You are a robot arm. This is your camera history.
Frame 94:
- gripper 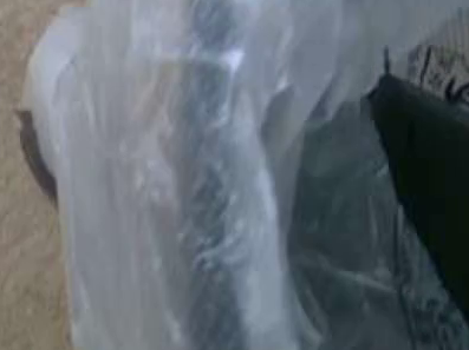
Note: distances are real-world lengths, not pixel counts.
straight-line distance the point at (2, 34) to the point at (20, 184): 3 inches.
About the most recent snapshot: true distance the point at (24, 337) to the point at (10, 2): 6 inches.
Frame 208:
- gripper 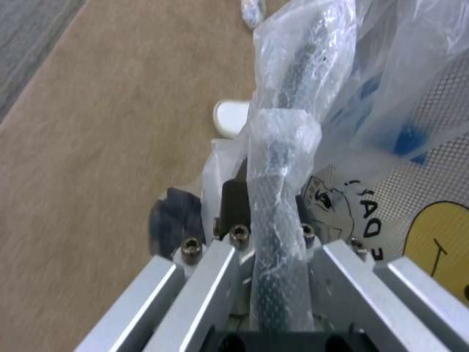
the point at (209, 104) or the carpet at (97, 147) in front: The carpet at (97, 147).
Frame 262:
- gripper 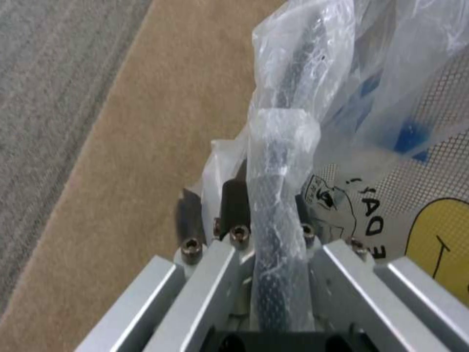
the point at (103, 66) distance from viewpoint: 19 inches.
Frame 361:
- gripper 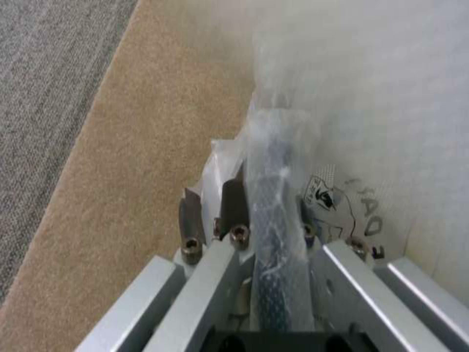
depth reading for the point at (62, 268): 13 inches.
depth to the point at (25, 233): 13 inches.
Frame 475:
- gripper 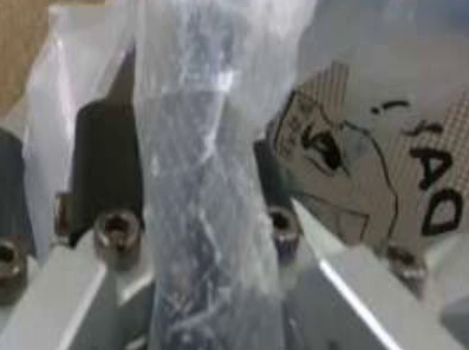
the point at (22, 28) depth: 15 inches.
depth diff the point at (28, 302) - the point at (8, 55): -12 inches.
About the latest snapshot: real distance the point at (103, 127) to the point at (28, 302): 2 inches.
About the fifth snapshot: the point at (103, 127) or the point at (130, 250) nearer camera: The point at (130, 250).
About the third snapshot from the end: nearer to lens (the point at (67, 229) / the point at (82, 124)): The point at (67, 229).
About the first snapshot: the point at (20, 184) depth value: 13 inches.
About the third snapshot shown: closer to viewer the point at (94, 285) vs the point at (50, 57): The point at (94, 285).
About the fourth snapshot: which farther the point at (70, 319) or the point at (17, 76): The point at (17, 76).
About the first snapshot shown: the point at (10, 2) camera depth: 13 inches.
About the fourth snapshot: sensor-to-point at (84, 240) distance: 13 inches.
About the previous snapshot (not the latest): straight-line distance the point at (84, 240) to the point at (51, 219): 2 inches.
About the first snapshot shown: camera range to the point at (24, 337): 13 inches.
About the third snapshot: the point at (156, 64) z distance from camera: 20 inches.
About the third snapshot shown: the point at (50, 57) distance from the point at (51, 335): 15 inches.
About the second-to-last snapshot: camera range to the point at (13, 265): 13 inches.
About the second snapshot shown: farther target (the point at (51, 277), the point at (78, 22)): The point at (78, 22).
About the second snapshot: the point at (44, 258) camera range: 14 inches.
